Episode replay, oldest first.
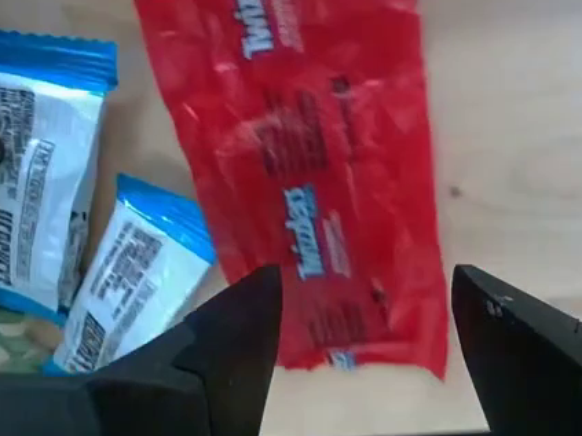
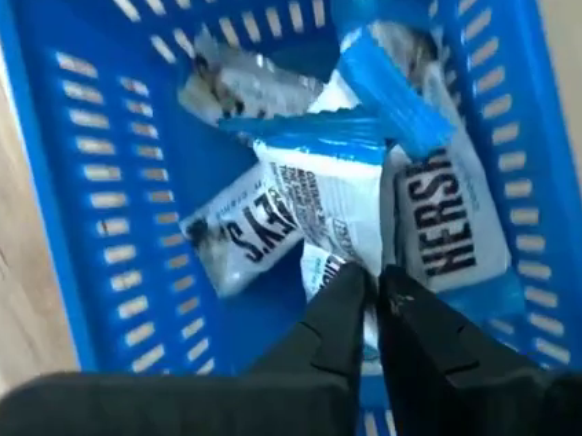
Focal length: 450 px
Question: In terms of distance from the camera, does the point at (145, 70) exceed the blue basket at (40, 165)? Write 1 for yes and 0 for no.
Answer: 1

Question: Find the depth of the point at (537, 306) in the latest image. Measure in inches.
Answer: 4.3

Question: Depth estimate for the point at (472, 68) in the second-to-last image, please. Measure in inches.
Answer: 3.7

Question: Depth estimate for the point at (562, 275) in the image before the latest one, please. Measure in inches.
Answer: 4.4

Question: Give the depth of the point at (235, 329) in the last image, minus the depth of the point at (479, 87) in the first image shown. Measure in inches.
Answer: 2.3

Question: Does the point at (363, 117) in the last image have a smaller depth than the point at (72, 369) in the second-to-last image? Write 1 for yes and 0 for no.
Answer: 1

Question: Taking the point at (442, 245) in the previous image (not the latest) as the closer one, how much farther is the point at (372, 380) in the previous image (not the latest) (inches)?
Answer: 1.1

